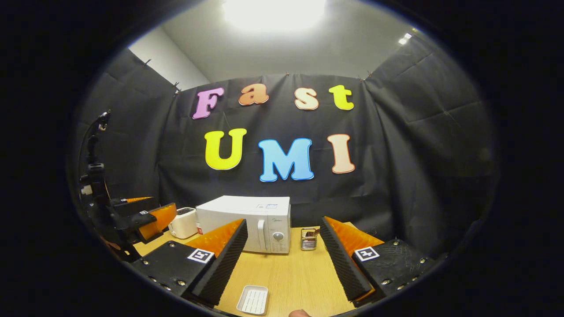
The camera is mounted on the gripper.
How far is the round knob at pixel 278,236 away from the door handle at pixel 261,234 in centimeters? 6.9 cm
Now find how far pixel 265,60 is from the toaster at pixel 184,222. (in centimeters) 245.3 cm
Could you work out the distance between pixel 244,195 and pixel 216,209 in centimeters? 36.1 cm
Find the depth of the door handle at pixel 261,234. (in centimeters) 48.3 cm
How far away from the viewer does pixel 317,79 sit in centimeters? 99.4 cm
